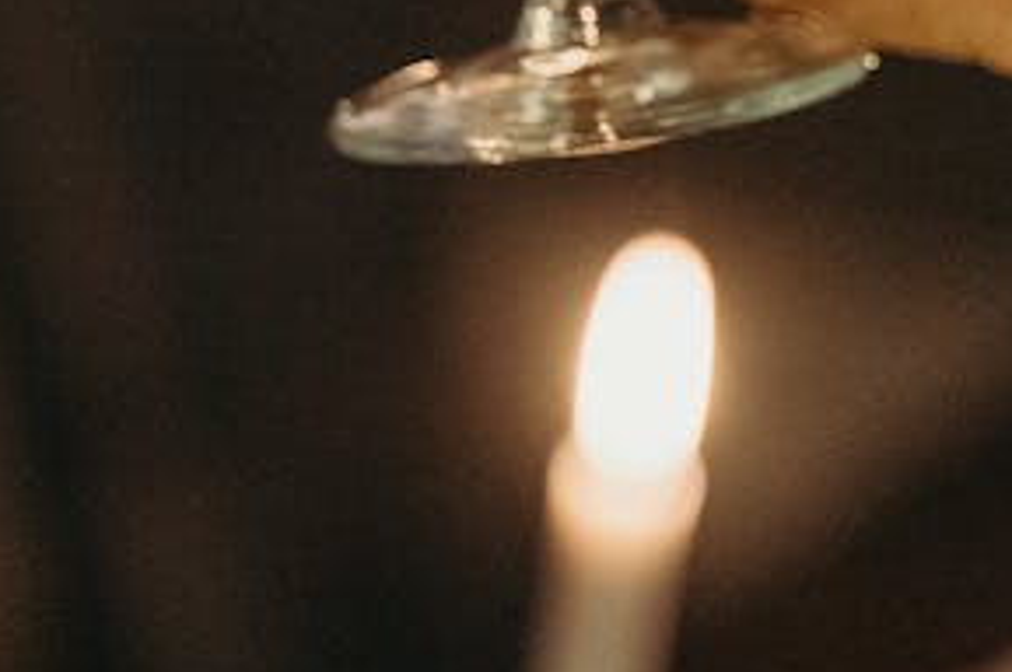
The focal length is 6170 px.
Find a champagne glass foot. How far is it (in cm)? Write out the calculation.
Position in the image: (597, 92)
Edge pixels: (330, 131), (870, 54)
Size in the image = sqrt((870 - 330)^2 + (131 - 54)^2) = 545 px
True size: about 7.1 cm
Depth = focal length * true size / size in the image = 6170 * 7.1 / 545 = 80.4 cm
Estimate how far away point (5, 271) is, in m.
1.097
